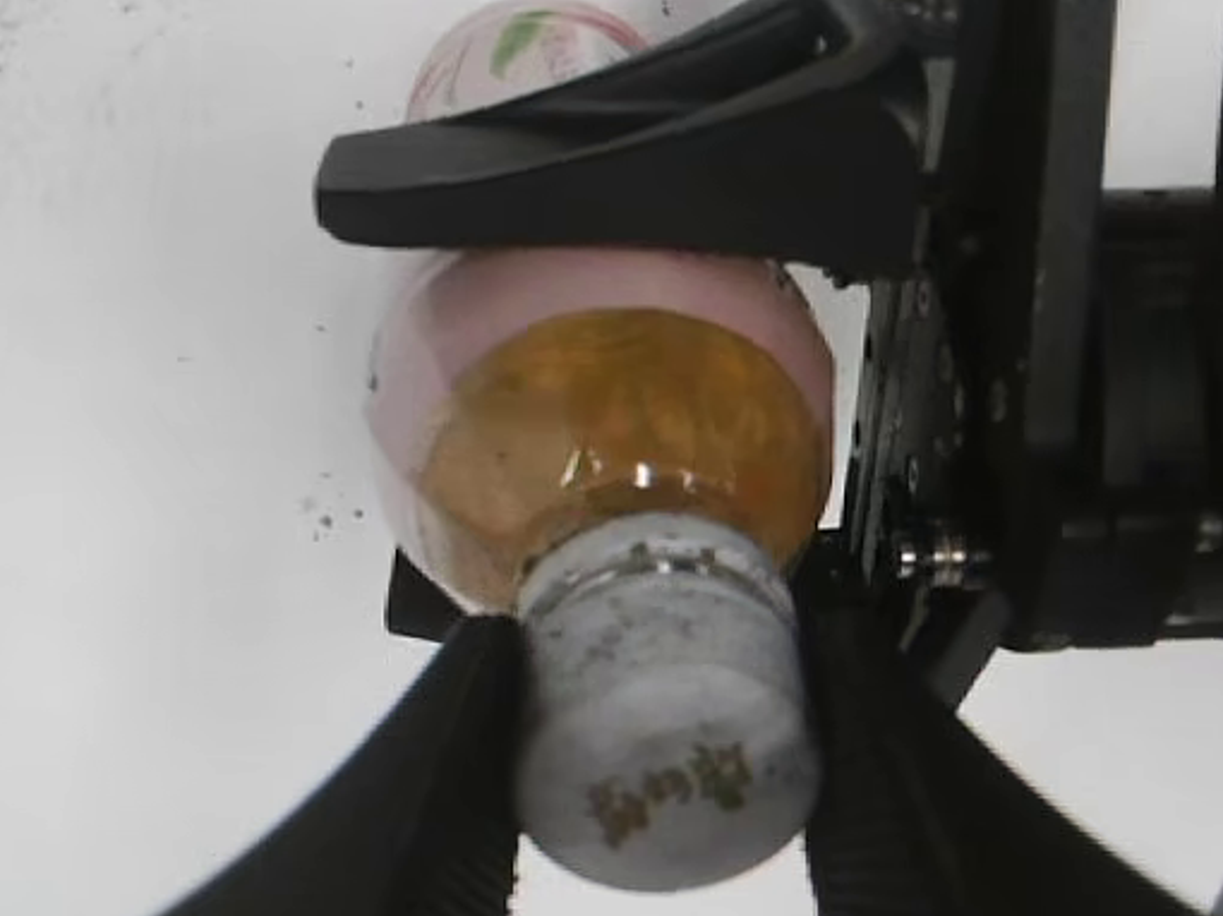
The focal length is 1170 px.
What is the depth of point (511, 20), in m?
0.25
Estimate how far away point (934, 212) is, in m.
0.14
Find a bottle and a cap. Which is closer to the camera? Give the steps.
Bottle: at (607, 454), depth ≈ 12.6 cm
Cap: at (665, 715), depth ≈ 10.0 cm
Depths: 10.0 < 12.6
Answer: cap
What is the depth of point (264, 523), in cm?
32.9
